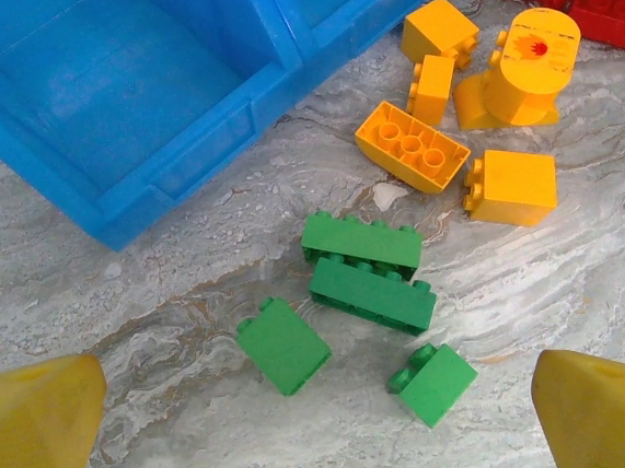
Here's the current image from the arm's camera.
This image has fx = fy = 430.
fingertip plane to the small green brick at x=390, y=248 = 130 millimeters
required lateral move for the green lego at x=278, y=340 = left
the blue bin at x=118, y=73 offset from gripper (L/R) = left: 150 millimeters
forward end effector travel left to the green lego at x=278, y=340 = 98 millimeters
axial distance tip to the blue bin = 270 millimeters
gripper-frame up/down to the blue bin = up: 29 millimeters
